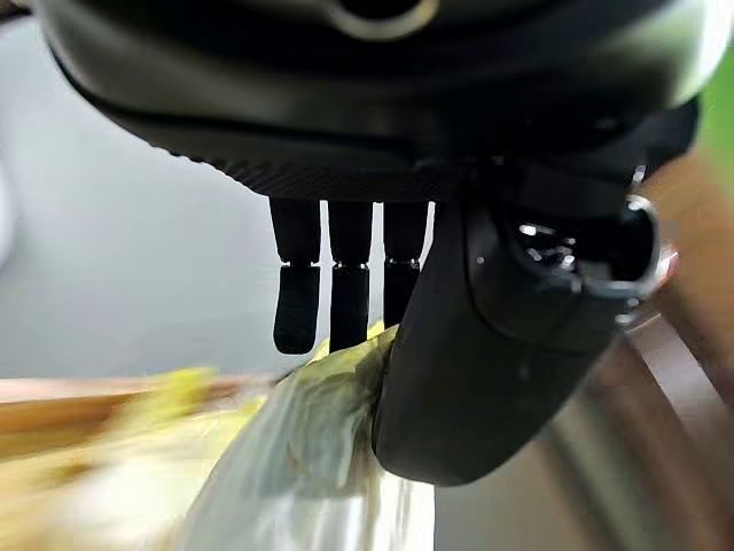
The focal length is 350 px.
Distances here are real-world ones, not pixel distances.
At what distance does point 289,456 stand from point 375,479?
0.080 feet

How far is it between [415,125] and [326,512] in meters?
0.093

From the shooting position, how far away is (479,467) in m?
0.085

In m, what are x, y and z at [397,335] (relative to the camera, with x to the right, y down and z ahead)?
(0.003, 0.010, 0.076)

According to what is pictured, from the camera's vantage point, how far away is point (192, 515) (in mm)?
90

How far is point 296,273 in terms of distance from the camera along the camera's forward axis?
6.07 inches

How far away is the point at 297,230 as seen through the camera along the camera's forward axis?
5.66 inches

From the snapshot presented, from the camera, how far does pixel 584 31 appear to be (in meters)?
0.039

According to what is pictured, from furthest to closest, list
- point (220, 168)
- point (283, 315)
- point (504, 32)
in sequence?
point (283, 315) > point (220, 168) > point (504, 32)

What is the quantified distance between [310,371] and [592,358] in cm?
7.4

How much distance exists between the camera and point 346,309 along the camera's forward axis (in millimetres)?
156

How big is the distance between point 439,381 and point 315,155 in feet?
0.150

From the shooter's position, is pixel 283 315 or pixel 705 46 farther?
pixel 283 315

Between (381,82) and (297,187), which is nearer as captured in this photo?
(381,82)

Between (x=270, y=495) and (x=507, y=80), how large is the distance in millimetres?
101

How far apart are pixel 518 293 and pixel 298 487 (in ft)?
0.255

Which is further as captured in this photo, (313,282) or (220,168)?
(313,282)

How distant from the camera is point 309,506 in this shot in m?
0.090

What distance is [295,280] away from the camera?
0.505 feet

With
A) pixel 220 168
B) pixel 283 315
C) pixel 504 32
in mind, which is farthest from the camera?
pixel 283 315

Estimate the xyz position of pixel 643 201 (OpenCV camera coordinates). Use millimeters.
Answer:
(39, -13, 53)

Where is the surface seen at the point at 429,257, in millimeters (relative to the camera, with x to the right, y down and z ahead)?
(8, -6, 62)

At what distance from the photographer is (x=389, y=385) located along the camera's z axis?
8.1 centimetres
